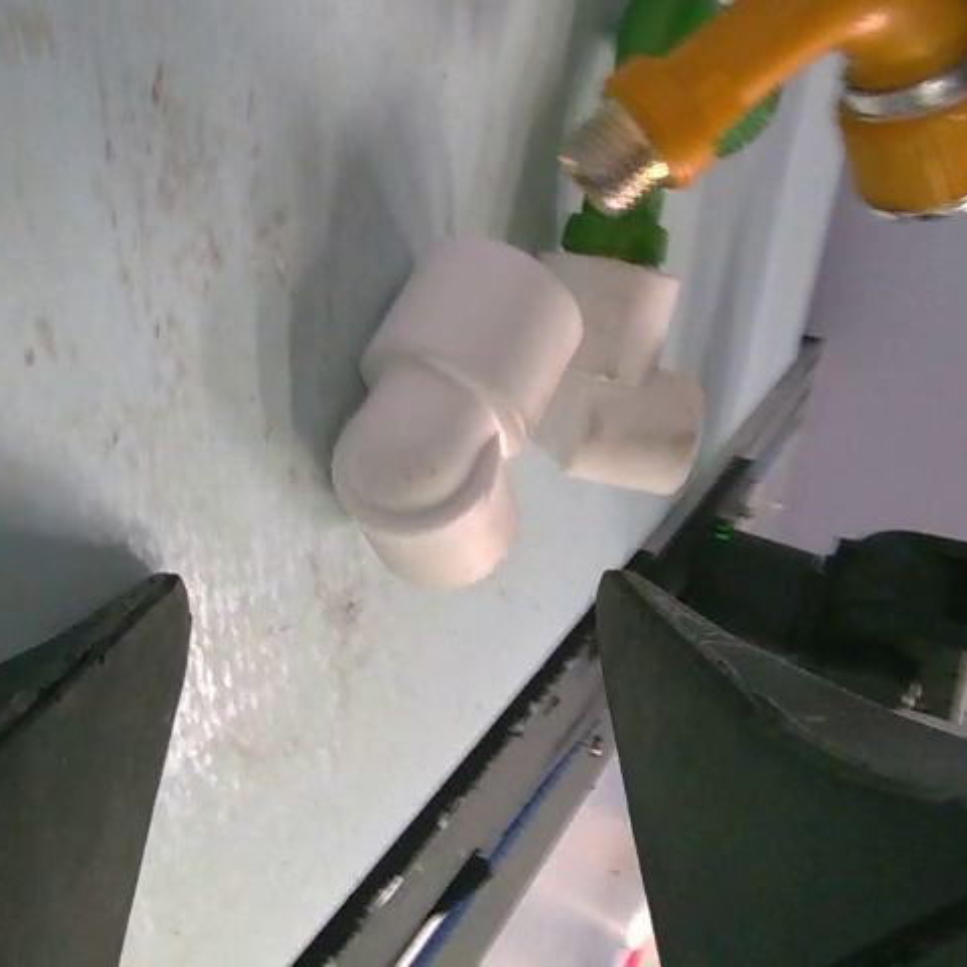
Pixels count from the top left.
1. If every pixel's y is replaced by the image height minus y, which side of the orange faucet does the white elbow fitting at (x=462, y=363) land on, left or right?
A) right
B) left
B) left
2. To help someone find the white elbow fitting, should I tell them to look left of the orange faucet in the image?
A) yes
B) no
A) yes
